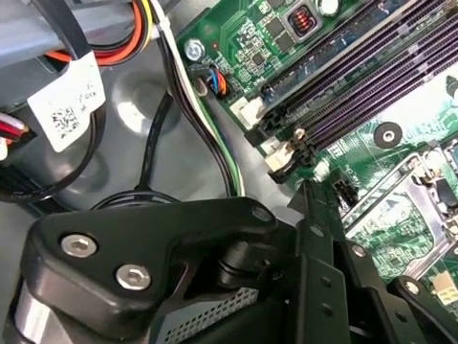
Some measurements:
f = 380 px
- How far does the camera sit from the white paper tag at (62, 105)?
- It's about 8.0 centimetres away.
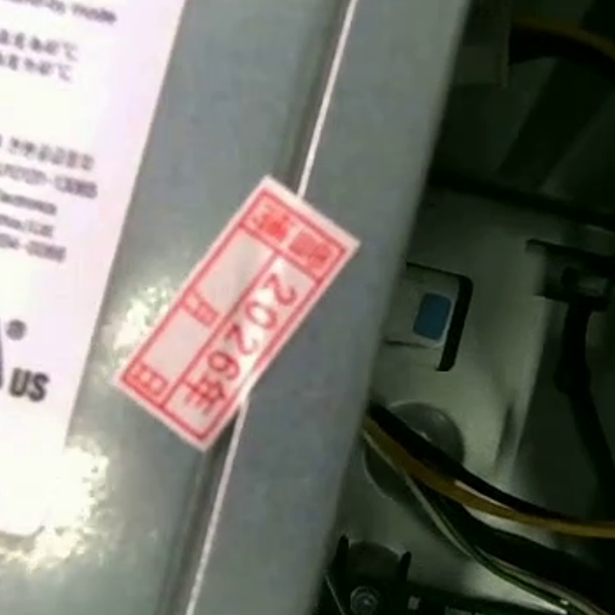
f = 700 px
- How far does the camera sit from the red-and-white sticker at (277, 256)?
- It's about 4.0 centimetres away.
